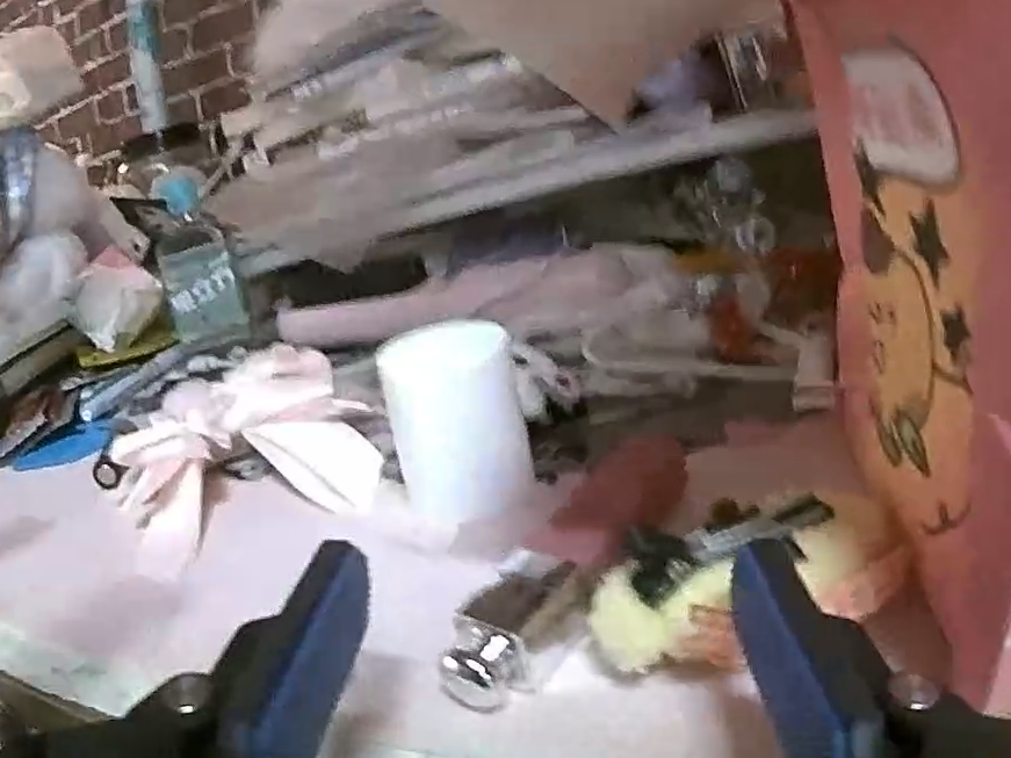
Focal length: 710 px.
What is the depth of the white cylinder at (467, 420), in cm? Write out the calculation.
Real span ≈ 3.8 cm
Edges: (394, 436), (520, 409)
Span in pixels = sqrt((520 - 394)^2 + (436 - 409)^2) = 129 px
Distance from the camera = focal length * real span / span in pixels = 710 * 3.8 / 129 = 20.9 cm
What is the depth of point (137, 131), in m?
0.835
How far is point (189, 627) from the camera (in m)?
0.174
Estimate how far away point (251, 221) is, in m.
0.446
